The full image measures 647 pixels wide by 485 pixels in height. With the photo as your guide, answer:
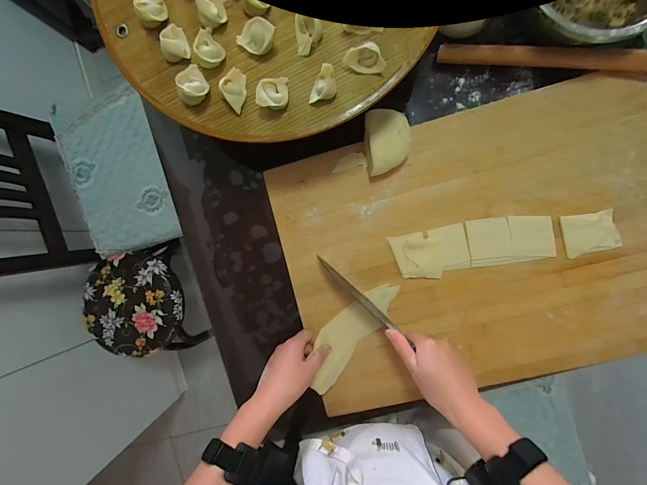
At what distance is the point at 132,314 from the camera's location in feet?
2.749

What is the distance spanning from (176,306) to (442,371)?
72.6cm

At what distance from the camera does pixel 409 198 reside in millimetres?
454

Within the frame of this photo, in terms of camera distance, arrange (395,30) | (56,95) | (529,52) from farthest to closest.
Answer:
(56,95) → (529,52) → (395,30)

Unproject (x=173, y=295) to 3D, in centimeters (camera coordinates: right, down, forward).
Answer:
(-41.9, 14.6, 83.9)

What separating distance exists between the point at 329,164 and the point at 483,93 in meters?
0.261

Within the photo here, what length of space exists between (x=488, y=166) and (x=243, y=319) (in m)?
0.453

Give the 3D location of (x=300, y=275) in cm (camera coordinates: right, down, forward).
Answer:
(-3.7, 5.3, 47.7)

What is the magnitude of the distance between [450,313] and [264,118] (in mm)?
384

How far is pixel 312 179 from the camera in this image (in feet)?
1.545

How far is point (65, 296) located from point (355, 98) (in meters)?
0.947

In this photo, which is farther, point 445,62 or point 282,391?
point 445,62

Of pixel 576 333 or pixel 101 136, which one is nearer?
pixel 576 333

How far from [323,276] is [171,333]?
60.9 cm

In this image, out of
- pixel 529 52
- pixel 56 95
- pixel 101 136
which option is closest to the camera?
pixel 529 52

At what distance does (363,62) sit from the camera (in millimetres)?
352

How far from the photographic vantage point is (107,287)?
0.843 meters

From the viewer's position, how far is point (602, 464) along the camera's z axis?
4.355 ft

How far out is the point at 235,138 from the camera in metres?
0.378

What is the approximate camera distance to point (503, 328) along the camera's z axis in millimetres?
457

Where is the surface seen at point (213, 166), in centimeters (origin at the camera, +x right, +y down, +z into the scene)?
(-18.7, -13.0, 51.1)

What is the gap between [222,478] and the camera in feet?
1.020

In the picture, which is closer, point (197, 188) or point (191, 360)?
point (197, 188)
